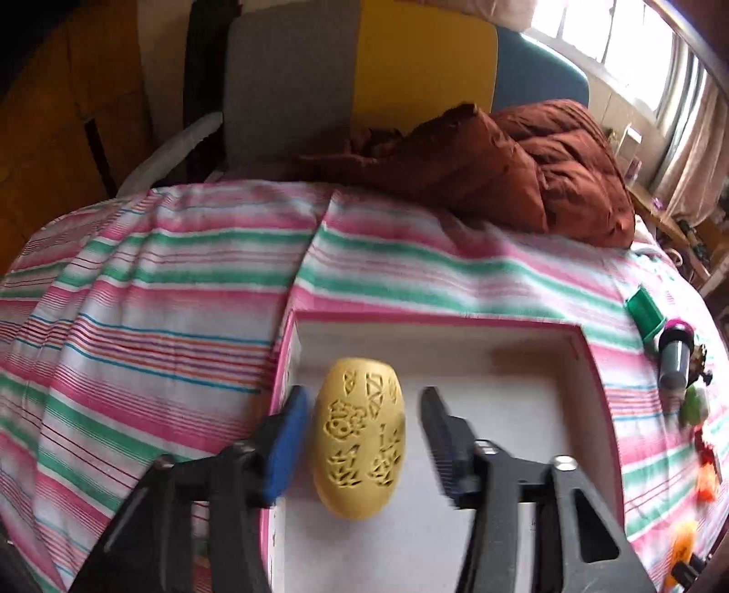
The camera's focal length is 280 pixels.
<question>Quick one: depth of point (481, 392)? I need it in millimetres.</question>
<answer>approximately 149 mm</answer>
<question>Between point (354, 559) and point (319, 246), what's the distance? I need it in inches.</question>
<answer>approximately 7.9 in</answer>
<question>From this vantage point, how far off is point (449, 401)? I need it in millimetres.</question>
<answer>approximately 145 mm</answer>
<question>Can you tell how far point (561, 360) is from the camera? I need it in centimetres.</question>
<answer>approximately 15.6 cm</answer>
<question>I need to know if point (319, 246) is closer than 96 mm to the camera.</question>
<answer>no</answer>
